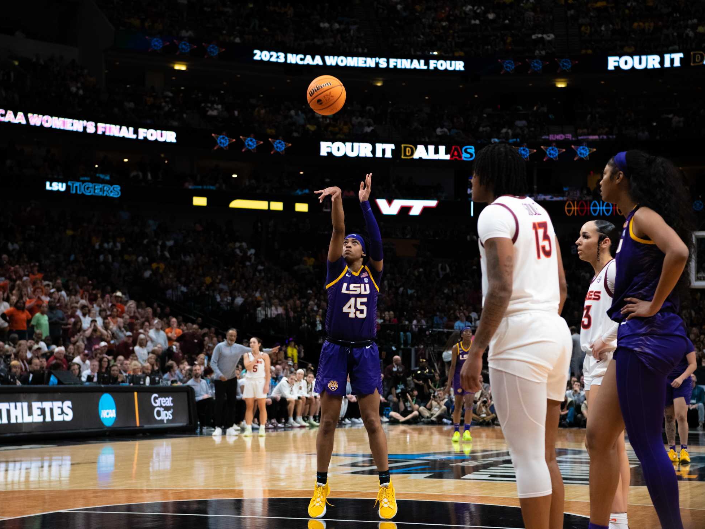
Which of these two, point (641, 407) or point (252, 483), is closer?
point (641, 407)

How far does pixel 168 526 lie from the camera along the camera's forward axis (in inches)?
266

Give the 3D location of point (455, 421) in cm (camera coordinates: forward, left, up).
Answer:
(1756, -211, -321)

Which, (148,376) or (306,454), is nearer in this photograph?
(306,454)

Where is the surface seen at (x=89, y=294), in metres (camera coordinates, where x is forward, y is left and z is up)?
(24.20, 7.44, -0.84)

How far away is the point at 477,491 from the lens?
8975 millimetres

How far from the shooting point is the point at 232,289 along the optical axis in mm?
32948

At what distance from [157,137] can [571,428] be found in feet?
77.7

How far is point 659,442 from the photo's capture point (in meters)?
4.78

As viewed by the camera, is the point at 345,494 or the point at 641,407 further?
the point at 345,494

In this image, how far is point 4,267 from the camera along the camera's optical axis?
920 inches

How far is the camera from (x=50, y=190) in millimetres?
33633

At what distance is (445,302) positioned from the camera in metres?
37.3

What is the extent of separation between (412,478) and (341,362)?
3150 mm

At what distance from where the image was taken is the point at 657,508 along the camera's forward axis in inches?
185

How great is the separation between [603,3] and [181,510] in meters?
43.2

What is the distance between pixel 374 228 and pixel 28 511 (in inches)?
155

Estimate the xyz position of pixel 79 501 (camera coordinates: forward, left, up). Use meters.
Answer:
(8.28, 2.63, -2.28)

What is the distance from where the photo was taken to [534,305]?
4.50m

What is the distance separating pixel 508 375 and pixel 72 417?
13408mm

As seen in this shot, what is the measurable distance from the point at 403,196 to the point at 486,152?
37.2 metres

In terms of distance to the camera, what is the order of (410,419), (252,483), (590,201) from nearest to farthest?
(252,483) < (410,419) < (590,201)

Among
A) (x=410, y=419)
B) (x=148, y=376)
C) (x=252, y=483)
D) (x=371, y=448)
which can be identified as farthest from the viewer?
(x=410, y=419)
